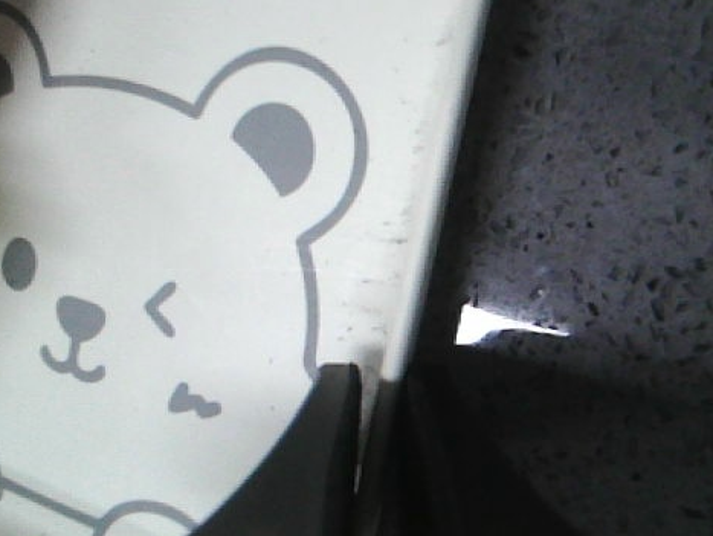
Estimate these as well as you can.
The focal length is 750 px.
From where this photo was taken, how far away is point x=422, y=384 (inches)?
4.1 inches

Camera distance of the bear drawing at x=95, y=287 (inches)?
5.9 inches

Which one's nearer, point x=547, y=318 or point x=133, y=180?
Point x=547, y=318

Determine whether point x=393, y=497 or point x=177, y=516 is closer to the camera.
Point x=393, y=497

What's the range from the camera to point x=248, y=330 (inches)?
5.5 inches

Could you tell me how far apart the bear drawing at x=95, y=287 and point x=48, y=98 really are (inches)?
1.5 inches

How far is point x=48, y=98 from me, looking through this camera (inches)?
6.0 inches

